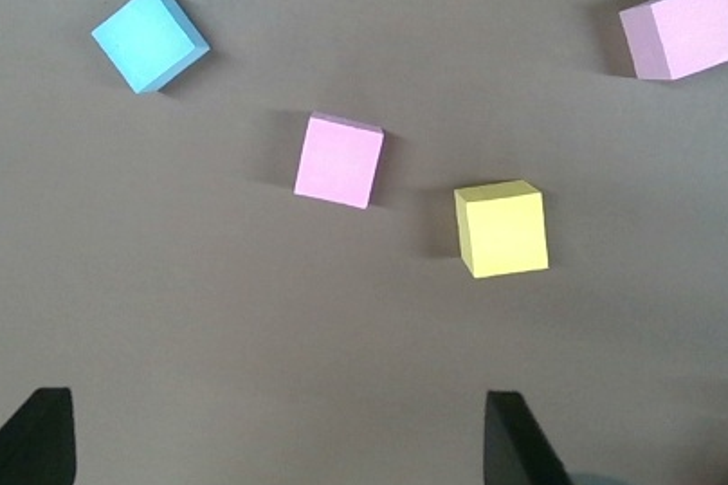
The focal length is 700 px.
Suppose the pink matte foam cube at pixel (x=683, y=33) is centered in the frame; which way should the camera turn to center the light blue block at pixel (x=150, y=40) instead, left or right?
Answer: left
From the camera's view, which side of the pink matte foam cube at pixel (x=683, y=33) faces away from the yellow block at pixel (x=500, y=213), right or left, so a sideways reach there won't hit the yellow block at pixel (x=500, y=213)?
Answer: right
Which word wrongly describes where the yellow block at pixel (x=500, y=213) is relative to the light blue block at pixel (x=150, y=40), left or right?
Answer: left
